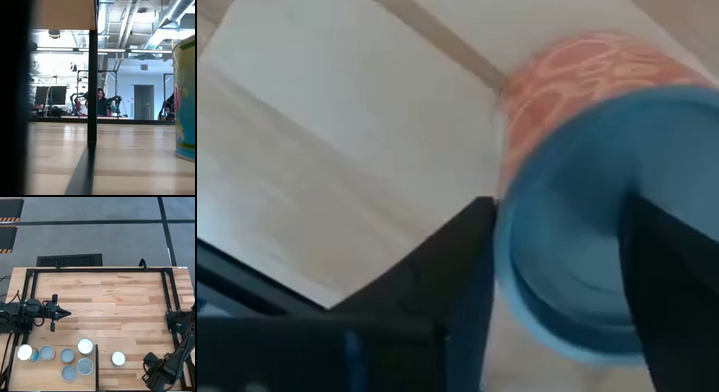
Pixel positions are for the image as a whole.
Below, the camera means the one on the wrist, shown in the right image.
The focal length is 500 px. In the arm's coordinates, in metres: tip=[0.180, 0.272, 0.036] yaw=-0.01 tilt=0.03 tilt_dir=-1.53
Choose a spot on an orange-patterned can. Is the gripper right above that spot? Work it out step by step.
Orange-patterned can: at (702, 169)
Where the gripper would land: (562, 221)
Error right in the image: about 0.026 m
Error up in the image: about 0.017 m
Image right, in the arm's axes = (cos(yaw), sin(yaw)) = (cos(-0.01), sin(-0.01)) = (1.000, -0.010)
Image up, in the arm's axes = (-sin(yaw), cos(yaw)) = (0.010, 1.000)
Move = error right * image right + error up * image up = 0.026 * (1.000, -0.010) + 0.017 * (0.010, 1.000) = (0.026, 0.017) m
New position = tip + move = (0.180, 0.272) + (0.026, 0.017) = (0.206, 0.289) m
Distance to move = sqrt(0.026^2 + 0.017^2) = 0.031 m
Lined up (within 0.02 m)? 0.031 >= 0.02, so no
